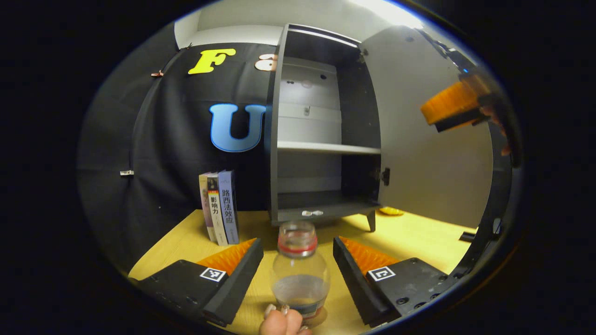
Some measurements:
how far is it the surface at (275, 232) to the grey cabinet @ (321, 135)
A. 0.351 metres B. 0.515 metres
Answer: B
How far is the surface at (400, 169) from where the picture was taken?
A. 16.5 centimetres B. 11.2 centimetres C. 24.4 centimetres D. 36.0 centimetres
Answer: D
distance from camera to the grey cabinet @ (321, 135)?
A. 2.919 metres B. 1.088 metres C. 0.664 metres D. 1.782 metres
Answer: C
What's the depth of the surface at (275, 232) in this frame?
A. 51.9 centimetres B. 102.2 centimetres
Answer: A
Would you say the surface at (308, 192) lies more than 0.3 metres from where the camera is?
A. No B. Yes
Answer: B
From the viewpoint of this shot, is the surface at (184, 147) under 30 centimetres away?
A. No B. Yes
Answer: A
